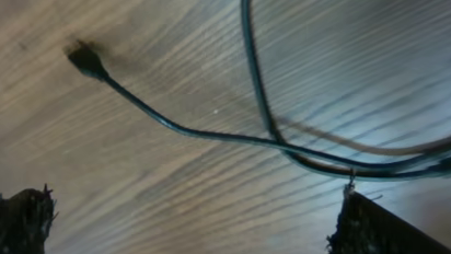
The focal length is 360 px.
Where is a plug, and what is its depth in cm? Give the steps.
Location: (83, 57)
Opposite edges: (71, 44), (102, 79)
Span in pixels = sqrt((102 - 71)^2 + (79 - 44)^2) = 47 px
Physical span: about 3.6 cm
Distance from the camera = focal length * physical span / span in pixels = 360 * 3.6 / 47 = 27.6 cm
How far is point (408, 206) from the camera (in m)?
0.22
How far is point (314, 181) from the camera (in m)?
0.24
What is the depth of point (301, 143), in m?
0.23
